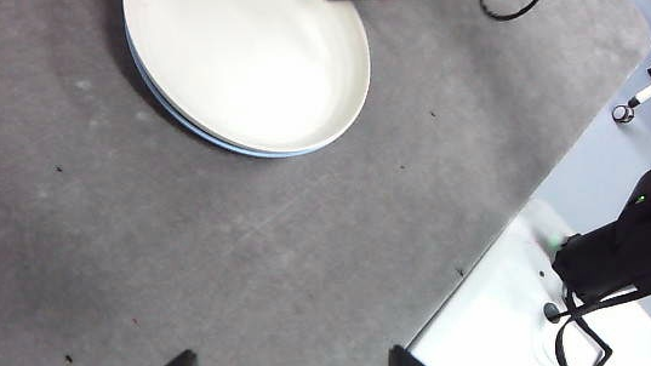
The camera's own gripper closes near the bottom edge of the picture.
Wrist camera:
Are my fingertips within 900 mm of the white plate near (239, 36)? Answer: yep
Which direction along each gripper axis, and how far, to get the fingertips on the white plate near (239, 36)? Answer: left 48 mm, then up 63 mm, then forward 386 mm
